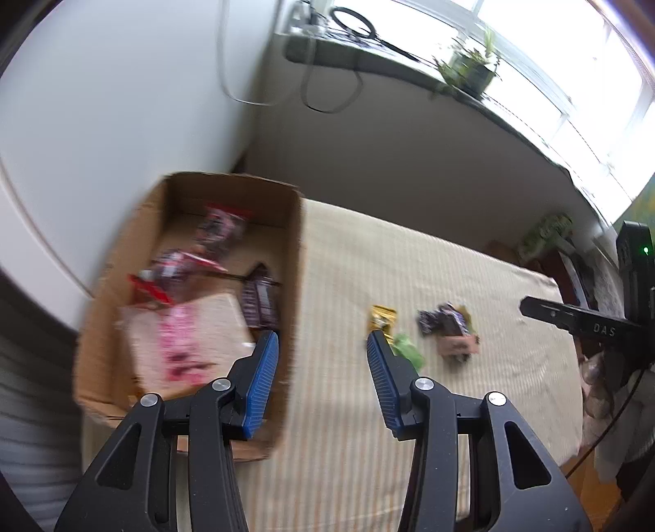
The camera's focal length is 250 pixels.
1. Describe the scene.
A table with a striped, light-coloured cloth holds an open cardboard box with several wrapped packets inside, and a few small wrapped items lie beside it. Dark gripper jaws with blue pads reach in from the bottom, and a black robot arm is at the right. A potted plant stands on the sill of a bright window behind.
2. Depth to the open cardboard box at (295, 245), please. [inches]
Approx. 8.9 in
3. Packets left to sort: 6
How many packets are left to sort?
6 packets
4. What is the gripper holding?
The grippers at the bottom don't appear to be holding anything.
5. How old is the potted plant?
Can't tell from the photo.
